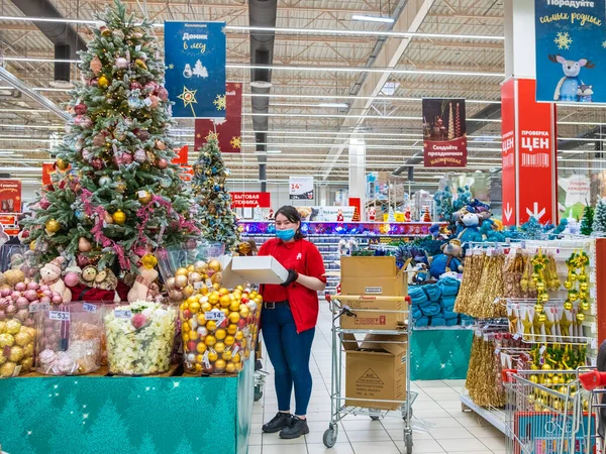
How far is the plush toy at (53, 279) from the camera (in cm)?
315.4
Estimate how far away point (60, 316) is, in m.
2.723
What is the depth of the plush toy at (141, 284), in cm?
332.0
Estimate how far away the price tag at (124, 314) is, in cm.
265.0
